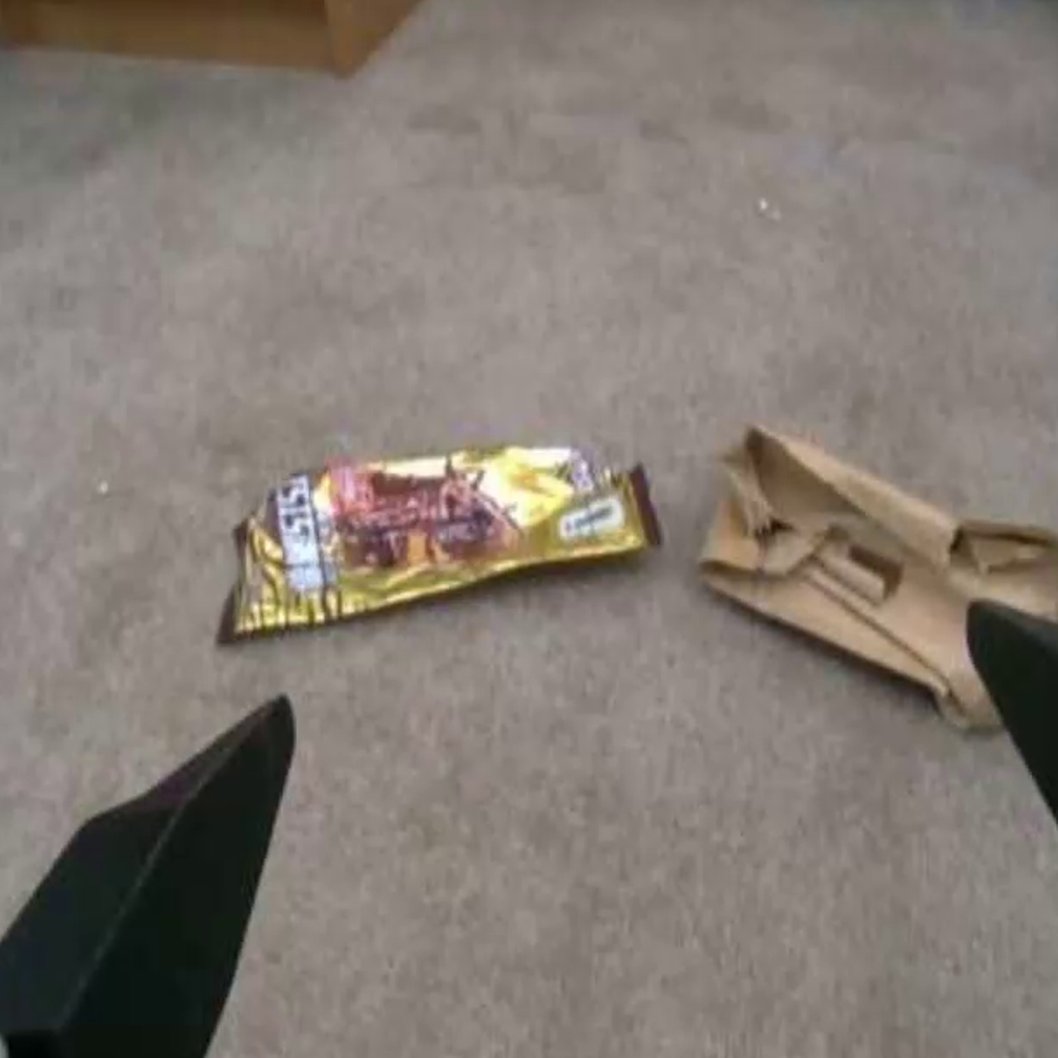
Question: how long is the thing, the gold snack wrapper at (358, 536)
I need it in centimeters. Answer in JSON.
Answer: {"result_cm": 19.0}

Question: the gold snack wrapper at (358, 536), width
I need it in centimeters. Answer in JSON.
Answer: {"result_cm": 6.4}

